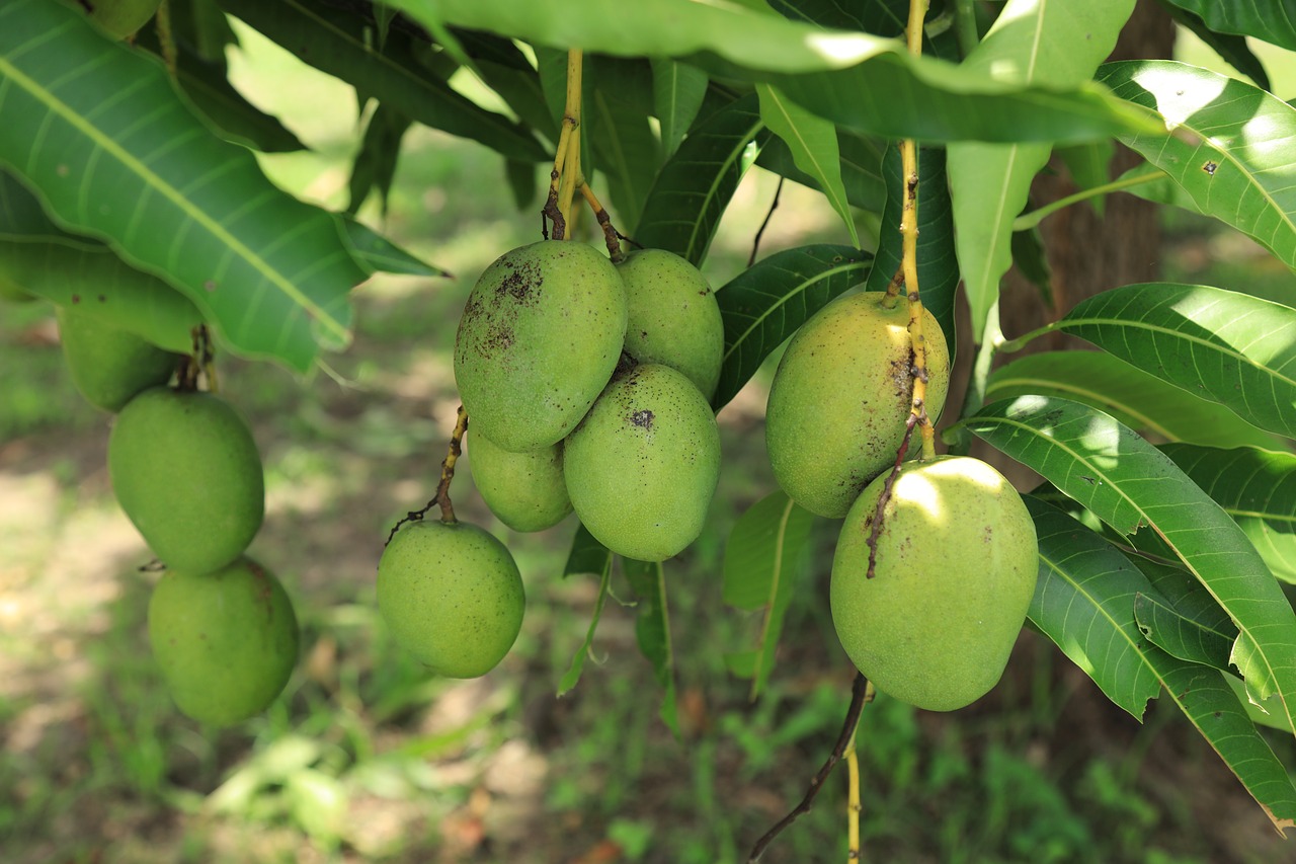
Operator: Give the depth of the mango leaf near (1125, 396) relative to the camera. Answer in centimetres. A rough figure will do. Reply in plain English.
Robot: The z-distance from the camera to the mango leaf near (1125, 396) is 85 cm.
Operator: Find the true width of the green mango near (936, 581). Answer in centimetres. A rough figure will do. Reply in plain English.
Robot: The real-world width of the green mango near (936, 581) is close to 8 cm.
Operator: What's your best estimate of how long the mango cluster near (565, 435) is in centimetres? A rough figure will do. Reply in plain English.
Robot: In the real world, the longest dimension of the mango cluster near (565, 435) is about 20 cm.
